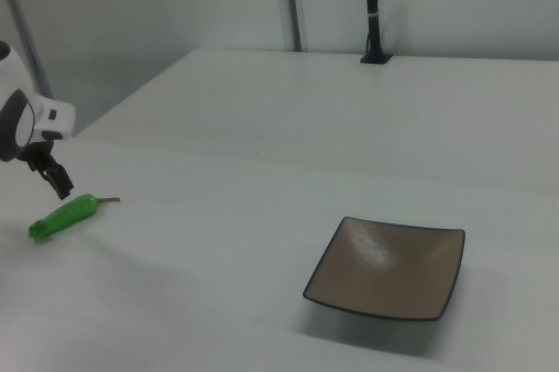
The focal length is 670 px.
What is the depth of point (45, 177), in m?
1.216
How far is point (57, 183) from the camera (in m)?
1.198
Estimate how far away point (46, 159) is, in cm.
118.8
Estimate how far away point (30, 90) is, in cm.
106.2
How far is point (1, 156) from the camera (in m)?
0.997
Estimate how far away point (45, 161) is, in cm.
118.9
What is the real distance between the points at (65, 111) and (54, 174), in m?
0.120
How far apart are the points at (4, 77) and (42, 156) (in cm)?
21.0
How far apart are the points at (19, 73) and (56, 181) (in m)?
0.234
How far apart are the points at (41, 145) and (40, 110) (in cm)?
7.6
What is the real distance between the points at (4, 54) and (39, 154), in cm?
21.9
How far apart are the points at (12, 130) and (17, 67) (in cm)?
10.2
